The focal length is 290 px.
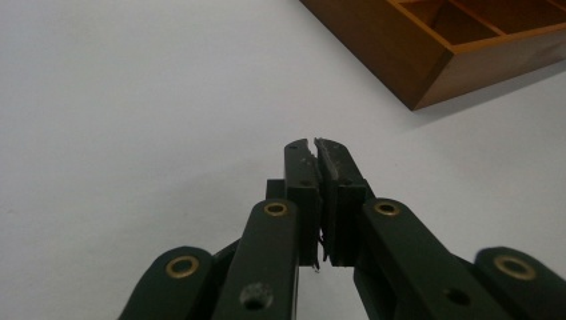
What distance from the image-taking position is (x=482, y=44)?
18.9 centimetres

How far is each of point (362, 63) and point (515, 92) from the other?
5.86 inches

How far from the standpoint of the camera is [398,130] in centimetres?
20.4

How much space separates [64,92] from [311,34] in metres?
0.197

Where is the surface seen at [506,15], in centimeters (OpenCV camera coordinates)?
(23.6, -15.4, 30.4)

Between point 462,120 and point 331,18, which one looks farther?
point 331,18

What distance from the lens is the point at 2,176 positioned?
13.6 cm

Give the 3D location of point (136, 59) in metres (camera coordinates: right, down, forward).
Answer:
(-0.103, -0.071, 0.204)

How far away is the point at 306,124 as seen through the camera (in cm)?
19.1

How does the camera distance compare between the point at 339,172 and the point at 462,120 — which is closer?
the point at 339,172

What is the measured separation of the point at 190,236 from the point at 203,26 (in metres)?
0.186

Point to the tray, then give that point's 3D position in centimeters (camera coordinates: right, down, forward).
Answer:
(427,60), at (9.8, -6.7, 19.5)

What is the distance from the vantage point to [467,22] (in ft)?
0.732

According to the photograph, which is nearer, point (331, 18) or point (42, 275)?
point (42, 275)

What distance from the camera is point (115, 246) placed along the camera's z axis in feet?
0.413

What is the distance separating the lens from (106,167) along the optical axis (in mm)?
148

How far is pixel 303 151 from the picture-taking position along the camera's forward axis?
102 millimetres

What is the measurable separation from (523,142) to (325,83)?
16.0 centimetres
